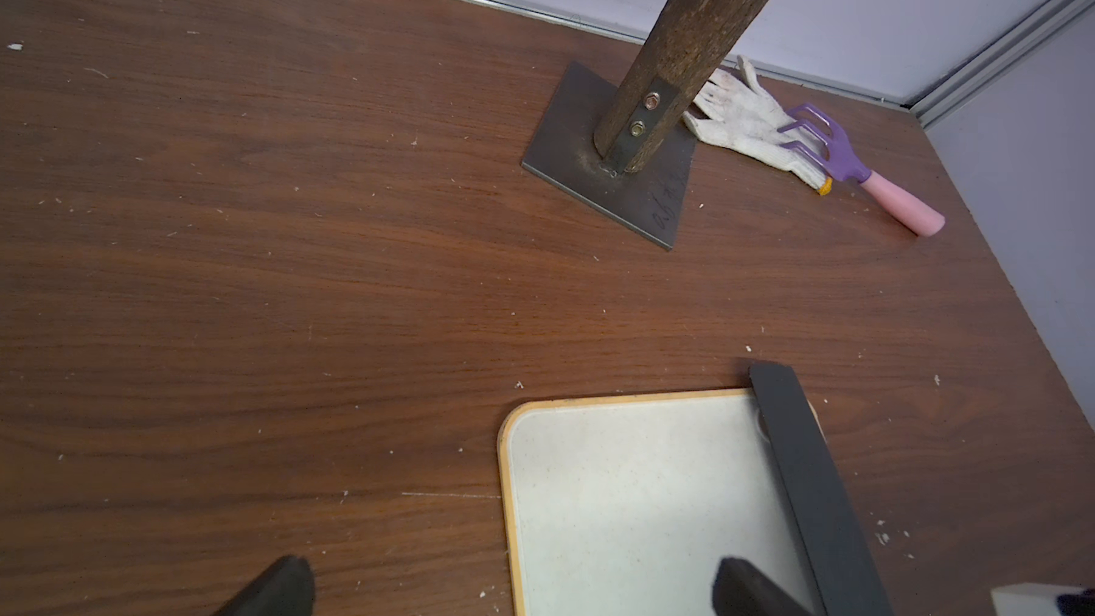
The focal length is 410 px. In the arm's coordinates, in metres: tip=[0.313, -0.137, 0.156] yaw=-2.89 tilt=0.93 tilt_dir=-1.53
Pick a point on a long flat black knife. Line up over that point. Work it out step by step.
Long flat black knife: at (811, 495)
Going straight down, the gripper lands at: (440, 541)
Error right in the picture ≈ 0.255 m
Error up in the picture ≈ 0.024 m
Picture right, in the arm's axes = (cos(yaw), sin(yaw)) = (cos(-2.89), sin(-2.89)) = (-0.969, -0.249)
Picture up, in the arm's axes = (-sin(yaw), cos(yaw)) = (0.249, -0.969)
Move = error right × picture right + error up × picture up = 0.255 × (-0.969, -0.249) + 0.024 × (0.249, -0.969) = (-0.241, -0.087) m
Goal = tip + move = (0.313, -0.137) + (-0.241, -0.087) = (0.072, -0.224) m
Distance to move = √((-0.241)² + (-0.087)²) = 0.256 m
Already lined up (within 0.02 m)? 0.256 ≥ 0.02, so no
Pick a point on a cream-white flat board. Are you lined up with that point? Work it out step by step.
Cream-white flat board: at (640, 507)
Going straight down, the gripper lands at: (440, 541)
Error right in the picture ≈ 0.121 m
Error up in the picture ≈ 0.015 m
Picture right, in the arm's axes = (cos(yaw), sin(yaw)) = (cos(-2.89), sin(-2.89)) = (-0.969, -0.249)
Picture up, in the arm's axes = (-sin(yaw), cos(yaw)) = (0.249, -0.969)
Move = error right × picture right + error up × picture up = 0.121 × (-0.969, -0.249) + 0.015 × (0.249, -0.969) = (-0.114, -0.045) m
Goal = tip + move = (0.313, -0.137) + (-0.114, -0.045) = (0.199, -0.182) m
Distance to move = √((-0.114)² + (-0.045)²) = 0.123 m
Lined up (within 0.02 m)? 0.123 ≥ 0.02, so no
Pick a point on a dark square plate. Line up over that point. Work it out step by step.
Dark square plate: at (628, 197)
Going straight down, the gripper lands at: (440, 541)
Error right in the picture ≈ 0.137 m
Error up in the picture ≈ 0.237 m
Picture right, in the arm's axes = (cos(yaw), sin(yaw)) = (cos(-2.89), sin(-2.89)) = (-0.969, -0.249)
Picture up, in the arm's axes = (-sin(yaw), cos(yaw)) = (0.249, -0.969)
Move = error right × picture right + error up × picture up = 0.137 × (-0.969, -0.249) + 0.237 × (0.249, -0.969) = (-0.074, -0.264) m
Goal = tip + move = (0.313, -0.137) + (-0.074, -0.264) = (0.239, -0.401) m
Distance to move = √((-0.074)² + (-0.264)²) = 0.274 m
Already lined up (within 0.02 m)? 0.274 ≥ 0.02, so no
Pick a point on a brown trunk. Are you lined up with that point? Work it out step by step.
Brown trunk: at (685, 45)
Going straight down, the gripper lands at: (440, 541)
Error right in the picture ≈ 0.120 m
Error up in the picture ≈ 0.259 m
Picture right, in the arm's axes = (cos(yaw), sin(yaw)) = (cos(-2.89), sin(-2.89)) = (-0.969, -0.249)
Picture up, in the arm's axes = (-sin(yaw), cos(yaw)) = (0.249, -0.969)
Move = error right × picture right + error up × picture up = 0.120 × (-0.969, -0.249) + 0.259 × (0.249, -0.969) = (-0.052, -0.281) m
Goal = tip + move = (0.313, -0.137) + (-0.052, -0.281) = (0.261, -0.418) m
Distance to move = √((-0.052)² + (-0.281)²) = 0.286 m
Lined up (within 0.02 m)? 0.286 ≥ 0.02, so no
